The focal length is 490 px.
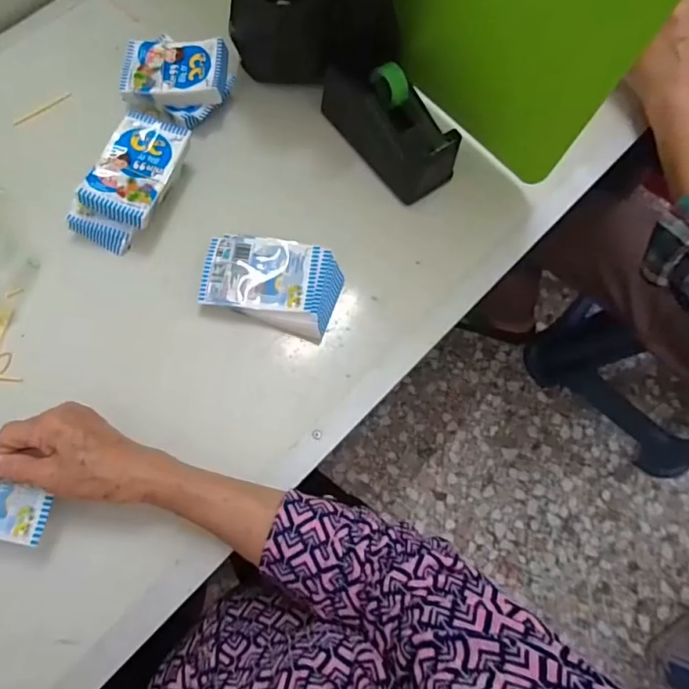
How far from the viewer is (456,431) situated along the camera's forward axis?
1095 mm

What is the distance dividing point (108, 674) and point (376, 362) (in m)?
0.32

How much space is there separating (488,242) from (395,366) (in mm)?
158

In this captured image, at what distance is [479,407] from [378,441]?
0.23m

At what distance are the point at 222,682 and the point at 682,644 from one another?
92.9cm

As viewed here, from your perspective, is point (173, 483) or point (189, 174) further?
point (189, 174)

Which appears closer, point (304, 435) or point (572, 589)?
point (304, 435)

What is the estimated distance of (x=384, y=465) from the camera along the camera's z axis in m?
1.06

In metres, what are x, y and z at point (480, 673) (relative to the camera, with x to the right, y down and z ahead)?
(0.060, 0.153, 0.264)

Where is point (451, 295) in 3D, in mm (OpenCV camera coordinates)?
(96, -49, 476)

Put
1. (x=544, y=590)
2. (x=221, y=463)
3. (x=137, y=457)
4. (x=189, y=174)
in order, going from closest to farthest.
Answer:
(x=137, y=457)
(x=221, y=463)
(x=189, y=174)
(x=544, y=590)

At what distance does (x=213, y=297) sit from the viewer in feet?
1.42

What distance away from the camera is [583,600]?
1035 mm

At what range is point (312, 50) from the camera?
474 mm

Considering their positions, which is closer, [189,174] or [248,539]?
[248,539]

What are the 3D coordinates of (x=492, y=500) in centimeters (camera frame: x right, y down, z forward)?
(27.9, 29.8, 106.2)

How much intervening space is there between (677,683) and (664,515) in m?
0.27

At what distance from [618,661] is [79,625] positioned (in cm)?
98.7

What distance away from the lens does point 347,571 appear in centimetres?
35.5

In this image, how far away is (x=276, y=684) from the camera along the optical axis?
1.033ft

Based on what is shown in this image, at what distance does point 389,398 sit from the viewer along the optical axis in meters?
1.10

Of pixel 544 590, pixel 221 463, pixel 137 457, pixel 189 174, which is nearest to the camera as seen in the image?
pixel 137 457

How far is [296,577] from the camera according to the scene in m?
0.36
